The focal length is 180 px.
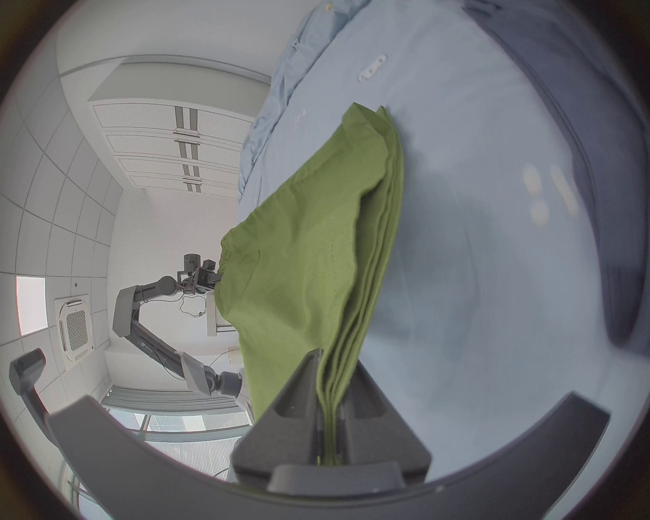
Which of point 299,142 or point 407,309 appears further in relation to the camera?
point 299,142

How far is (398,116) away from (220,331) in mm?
3943

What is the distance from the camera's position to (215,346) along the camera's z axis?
10.206 feet

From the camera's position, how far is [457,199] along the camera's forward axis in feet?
0.284

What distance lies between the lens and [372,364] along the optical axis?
0.129 metres

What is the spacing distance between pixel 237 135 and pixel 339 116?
1.498m

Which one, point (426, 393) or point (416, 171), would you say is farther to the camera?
point (416, 171)

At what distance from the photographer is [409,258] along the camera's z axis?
0.113 metres

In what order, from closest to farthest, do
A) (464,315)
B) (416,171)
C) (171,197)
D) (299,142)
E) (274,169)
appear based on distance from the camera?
(464,315) → (416,171) → (299,142) → (274,169) → (171,197)

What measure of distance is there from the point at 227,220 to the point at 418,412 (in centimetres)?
321.8

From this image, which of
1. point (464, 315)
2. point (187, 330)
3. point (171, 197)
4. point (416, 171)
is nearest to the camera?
point (464, 315)

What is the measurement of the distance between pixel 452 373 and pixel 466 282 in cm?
5.4

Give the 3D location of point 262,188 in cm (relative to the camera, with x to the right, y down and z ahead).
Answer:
(-20.6, -24.4, 54.8)

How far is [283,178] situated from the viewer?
1.187 ft

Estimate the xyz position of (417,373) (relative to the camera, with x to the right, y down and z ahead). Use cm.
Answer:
(6.2, 7.5, 9.6)

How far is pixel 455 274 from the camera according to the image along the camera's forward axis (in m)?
0.086

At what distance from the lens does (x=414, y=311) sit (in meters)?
0.106

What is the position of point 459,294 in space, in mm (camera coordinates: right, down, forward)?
(76, 19, 83)

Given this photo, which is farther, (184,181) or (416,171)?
(184,181)

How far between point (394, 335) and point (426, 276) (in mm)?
48

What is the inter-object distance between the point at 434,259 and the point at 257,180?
760 millimetres

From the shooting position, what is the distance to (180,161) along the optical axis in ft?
4.489

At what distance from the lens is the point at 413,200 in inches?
4.39
